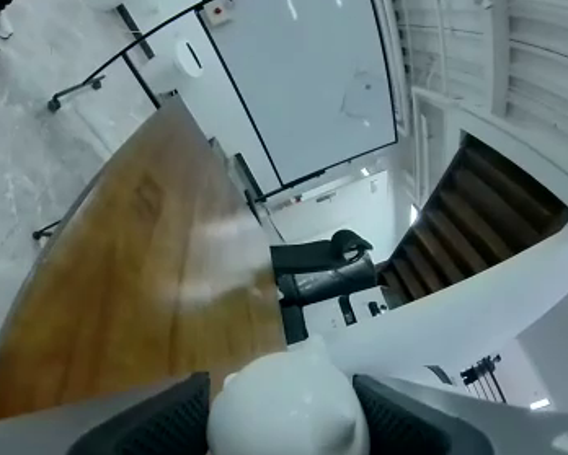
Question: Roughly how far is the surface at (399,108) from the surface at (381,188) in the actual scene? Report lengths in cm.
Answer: ~133.4 centimetres

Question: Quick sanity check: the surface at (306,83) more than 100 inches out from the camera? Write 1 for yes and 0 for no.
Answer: 0

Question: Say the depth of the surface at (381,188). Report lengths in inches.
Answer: ~152.7 inches

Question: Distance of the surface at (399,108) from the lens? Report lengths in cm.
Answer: ~289.4 centimetres

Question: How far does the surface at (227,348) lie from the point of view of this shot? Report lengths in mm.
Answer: ~345 millimetres

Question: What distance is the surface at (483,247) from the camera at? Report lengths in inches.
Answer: ~76.6 inches

